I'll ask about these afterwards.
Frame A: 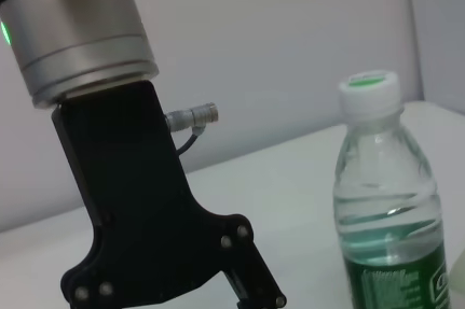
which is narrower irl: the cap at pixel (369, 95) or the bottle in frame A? The cap
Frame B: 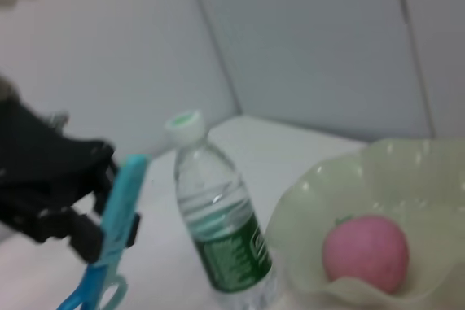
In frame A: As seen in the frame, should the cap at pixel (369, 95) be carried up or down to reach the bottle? Down
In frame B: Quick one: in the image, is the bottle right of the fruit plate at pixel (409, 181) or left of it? Left
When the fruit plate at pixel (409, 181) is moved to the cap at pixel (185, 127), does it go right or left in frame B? Left
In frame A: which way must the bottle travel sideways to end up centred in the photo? Left
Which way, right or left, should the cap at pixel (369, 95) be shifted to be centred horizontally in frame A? Left
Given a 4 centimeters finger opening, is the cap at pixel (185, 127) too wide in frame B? No
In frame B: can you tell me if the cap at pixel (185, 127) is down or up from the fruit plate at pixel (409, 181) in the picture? Up
